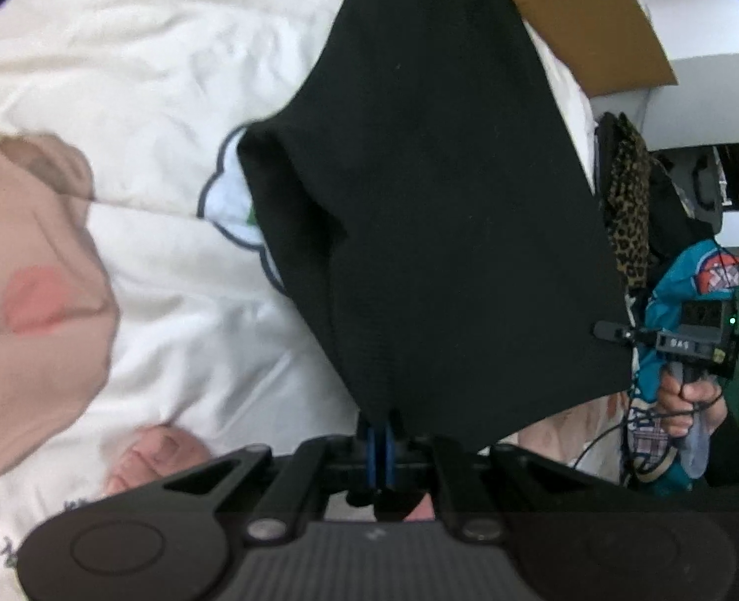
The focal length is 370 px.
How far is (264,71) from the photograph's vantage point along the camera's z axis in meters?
0.17

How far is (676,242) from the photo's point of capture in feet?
1.89

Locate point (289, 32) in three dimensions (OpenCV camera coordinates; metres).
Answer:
(-0.053, -0.175, 0.184)

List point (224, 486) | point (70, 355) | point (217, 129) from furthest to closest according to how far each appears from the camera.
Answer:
point (217, 129) > point (70, 355) > point (224, 486)

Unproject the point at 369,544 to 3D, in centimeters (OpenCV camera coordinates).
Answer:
(0.0, 4.0, 5.0)

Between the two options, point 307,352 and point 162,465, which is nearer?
point 162,465

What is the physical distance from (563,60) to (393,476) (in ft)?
2.29

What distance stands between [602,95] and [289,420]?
726mm

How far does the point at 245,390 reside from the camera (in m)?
0.16

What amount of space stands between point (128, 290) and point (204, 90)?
0.11m

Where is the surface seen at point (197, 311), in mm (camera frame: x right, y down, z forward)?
(-77, 4, 150)

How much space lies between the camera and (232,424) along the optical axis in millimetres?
160

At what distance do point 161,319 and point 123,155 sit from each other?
8.1cm

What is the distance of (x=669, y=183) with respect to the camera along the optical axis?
614 millimetres

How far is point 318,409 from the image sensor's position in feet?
0.63

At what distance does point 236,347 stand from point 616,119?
72.5 centimetres

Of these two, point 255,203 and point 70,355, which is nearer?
point 70,355

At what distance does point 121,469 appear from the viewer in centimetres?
12.3

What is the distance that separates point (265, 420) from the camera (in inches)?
6.76

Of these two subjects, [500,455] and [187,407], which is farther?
[187,407]

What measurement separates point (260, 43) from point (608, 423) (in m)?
0.64

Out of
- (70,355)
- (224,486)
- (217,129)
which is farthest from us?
(217,129)

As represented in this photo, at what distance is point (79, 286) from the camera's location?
115 mm
